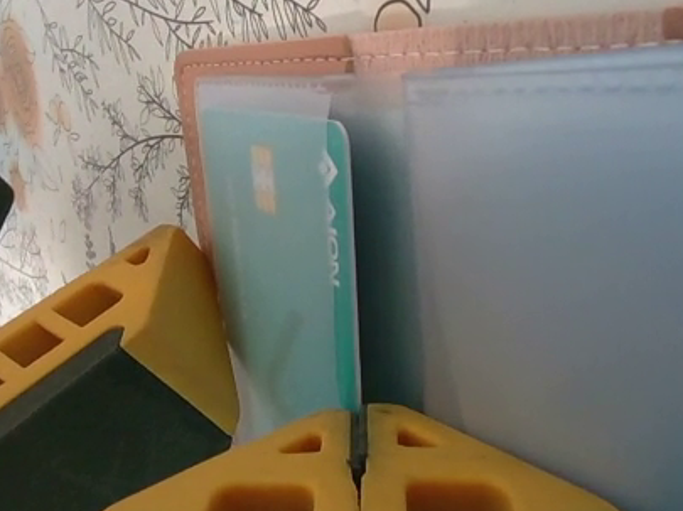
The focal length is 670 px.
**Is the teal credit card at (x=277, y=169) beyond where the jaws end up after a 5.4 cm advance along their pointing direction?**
no

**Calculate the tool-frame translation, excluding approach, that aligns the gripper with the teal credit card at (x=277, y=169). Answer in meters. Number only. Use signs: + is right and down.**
-0.013, -0.030

